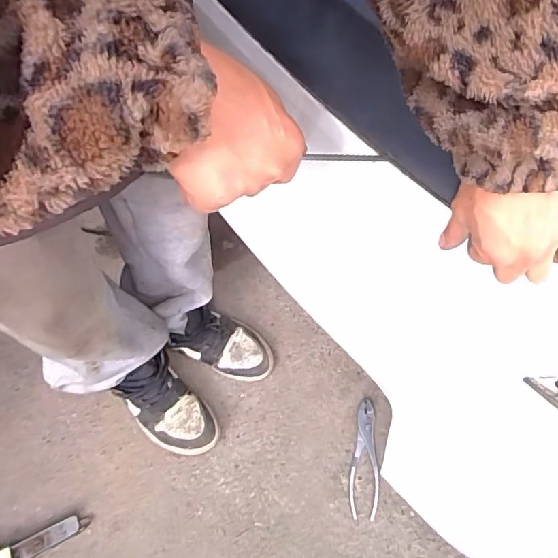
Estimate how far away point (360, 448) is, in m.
0.816
